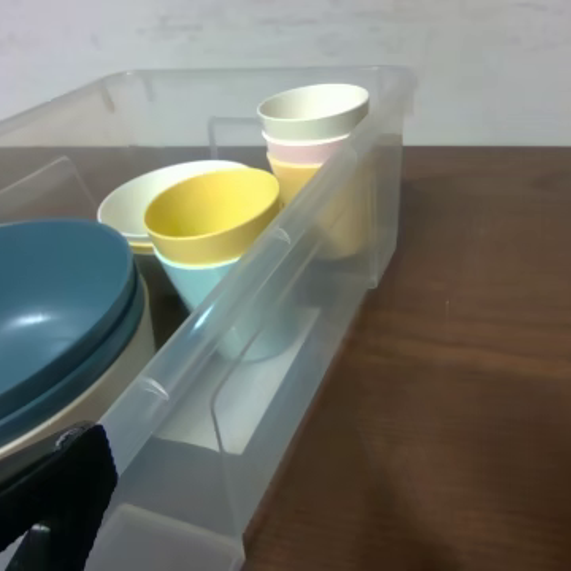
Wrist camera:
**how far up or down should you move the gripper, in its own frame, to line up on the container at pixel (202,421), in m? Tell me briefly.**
Move the gripper 0.039 m down.

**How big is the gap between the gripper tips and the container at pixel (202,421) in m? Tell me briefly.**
About 0.087 m.

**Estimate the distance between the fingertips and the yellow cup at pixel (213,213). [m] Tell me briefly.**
It's 0.233 m.

